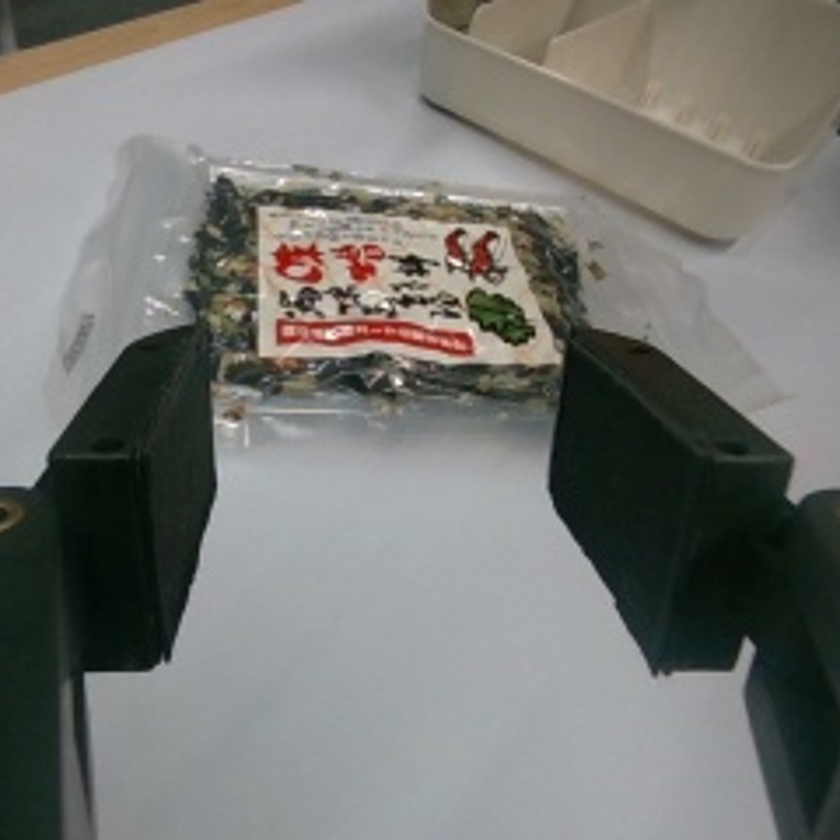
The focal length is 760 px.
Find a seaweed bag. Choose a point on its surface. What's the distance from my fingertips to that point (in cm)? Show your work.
Where the fingertips would meet: pixel (372, 388), depth ≈ 10.8 cm
Seaweed bag: pixel (386, 292), depth ≈ 31.4 cm
Ahead = object depth − fingertip depth = 31.4 − 10.8 = 20.6 cm
Right of the fingertips ≈ 1.5 cm
Down from the fingertips ≈ -4.9 cm
Total distance = √(ahead² + right² + down²) = √(20.6² + 1.5² + (-4.9)²) = 21.2 cm
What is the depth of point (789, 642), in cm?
7.1
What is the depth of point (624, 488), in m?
0.090
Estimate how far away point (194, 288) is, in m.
0.304
